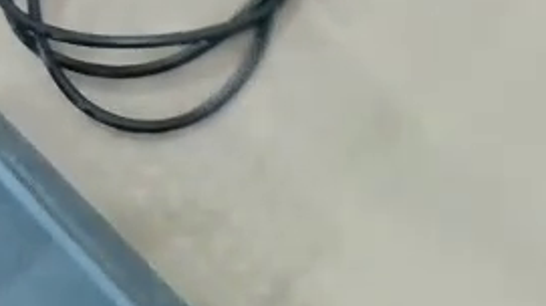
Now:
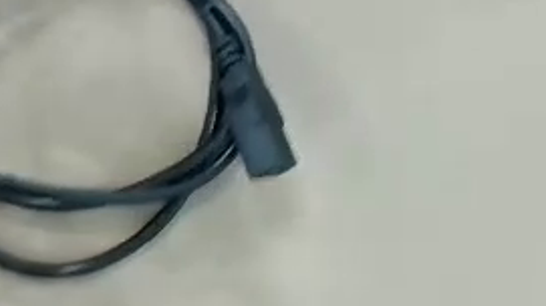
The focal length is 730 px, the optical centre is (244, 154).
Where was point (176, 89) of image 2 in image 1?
out of view
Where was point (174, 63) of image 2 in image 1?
out of view
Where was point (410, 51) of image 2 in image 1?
out of view
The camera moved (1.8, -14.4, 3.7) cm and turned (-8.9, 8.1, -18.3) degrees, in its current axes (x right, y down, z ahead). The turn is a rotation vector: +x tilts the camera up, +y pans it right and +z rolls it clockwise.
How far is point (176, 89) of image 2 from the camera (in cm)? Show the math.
Same point in image 1: out of view, so can't triangulate
Estimated depth ≈ 31.8 cm
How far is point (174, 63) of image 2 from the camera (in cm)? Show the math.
Same point in image 1: out of view, so can't triangulate
Estimated depth ≈ 31.7 cm
